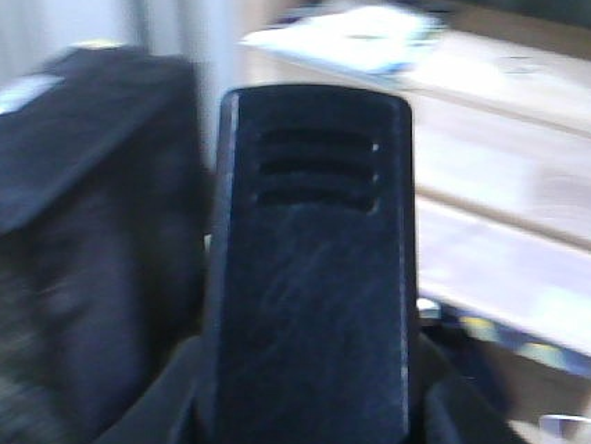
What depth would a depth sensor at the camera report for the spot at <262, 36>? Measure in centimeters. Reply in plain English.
It's roughly 94.2 cm from the lens.
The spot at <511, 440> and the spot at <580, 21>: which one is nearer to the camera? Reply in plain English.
The spot at <511, 440> is closer to the camera.
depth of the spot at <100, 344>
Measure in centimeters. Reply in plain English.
Around 119.6 cm.
